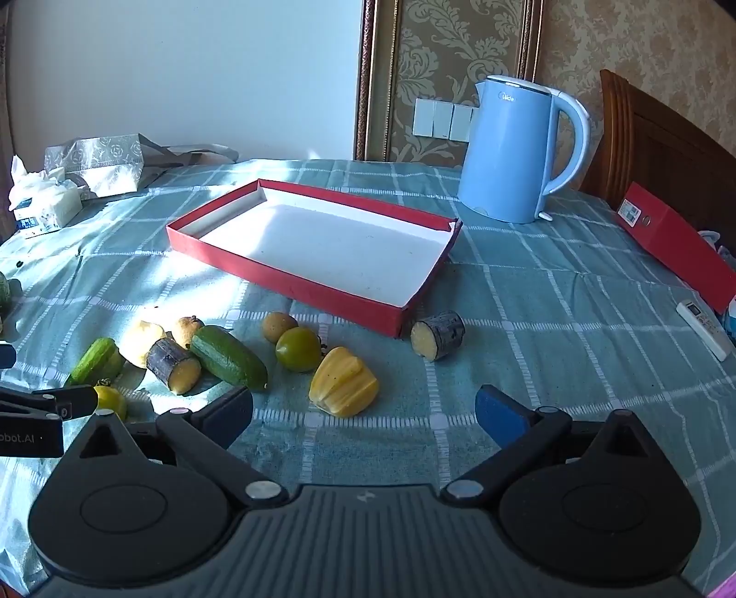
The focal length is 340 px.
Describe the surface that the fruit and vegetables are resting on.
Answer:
They are on a table covered with a blue-green cloth with a pale checked pattern.
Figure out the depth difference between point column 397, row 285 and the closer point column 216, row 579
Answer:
319 mm
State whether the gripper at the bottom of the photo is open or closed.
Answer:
It is open.
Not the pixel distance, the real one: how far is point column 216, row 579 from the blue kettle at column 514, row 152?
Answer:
562 mm
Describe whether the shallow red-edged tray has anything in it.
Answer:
The shallow tray is empty.
